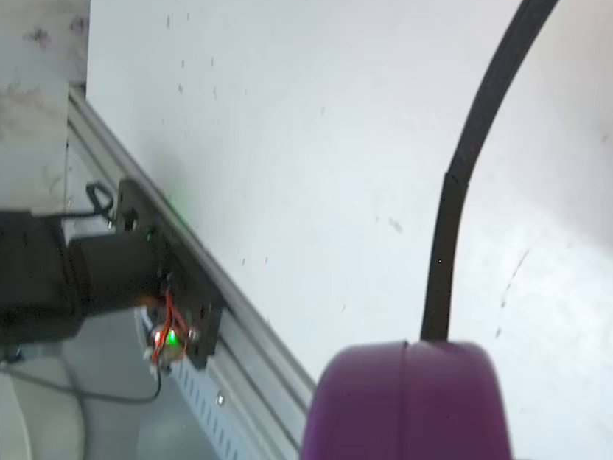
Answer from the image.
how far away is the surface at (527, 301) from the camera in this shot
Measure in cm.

18.2 cm.

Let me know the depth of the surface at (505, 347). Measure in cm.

19.2 cm.

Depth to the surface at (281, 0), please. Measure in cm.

29.7 cm.

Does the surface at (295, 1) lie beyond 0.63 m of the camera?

No.

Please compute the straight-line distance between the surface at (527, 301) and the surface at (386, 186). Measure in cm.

8.8 cm.

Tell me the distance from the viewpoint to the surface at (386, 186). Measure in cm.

24.0 cm.

